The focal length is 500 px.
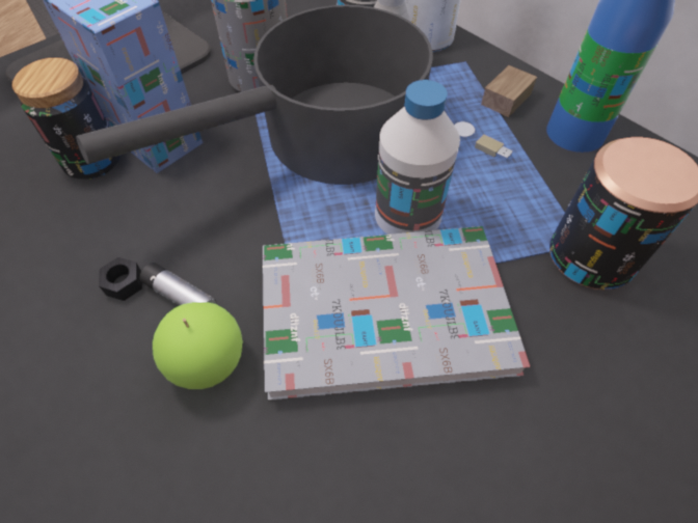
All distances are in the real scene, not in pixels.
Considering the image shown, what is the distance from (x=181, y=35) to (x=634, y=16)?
0.52 meters

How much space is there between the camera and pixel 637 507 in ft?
1.14

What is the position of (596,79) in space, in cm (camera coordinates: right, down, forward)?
(22.7, -16.8, 47.4)

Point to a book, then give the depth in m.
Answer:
(385, 313), 0.407 m

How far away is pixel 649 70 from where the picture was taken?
751 millimetres

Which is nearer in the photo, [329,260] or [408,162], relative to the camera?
[408,162]

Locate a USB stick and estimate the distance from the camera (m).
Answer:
(492,147), 0.529 m

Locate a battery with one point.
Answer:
(172, 285)

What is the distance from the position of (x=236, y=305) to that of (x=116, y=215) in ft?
0.55

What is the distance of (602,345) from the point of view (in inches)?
16.33

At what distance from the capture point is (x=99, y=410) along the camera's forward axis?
1.249 feet

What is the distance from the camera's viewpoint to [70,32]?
0.43 metres

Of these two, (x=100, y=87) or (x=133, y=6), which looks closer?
(x=133, y=6)

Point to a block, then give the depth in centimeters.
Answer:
(508, 90), 56.0 centimeters

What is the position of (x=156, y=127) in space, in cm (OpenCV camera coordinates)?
(-15.4, -10.7, 39.5)

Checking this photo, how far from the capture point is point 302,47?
54.8 centimetres

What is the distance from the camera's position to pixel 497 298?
1.365ft

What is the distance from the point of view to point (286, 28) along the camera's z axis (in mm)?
518

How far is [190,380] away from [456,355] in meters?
0.20

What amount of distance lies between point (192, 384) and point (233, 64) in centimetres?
37.1

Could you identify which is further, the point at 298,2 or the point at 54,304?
the point at 298,2
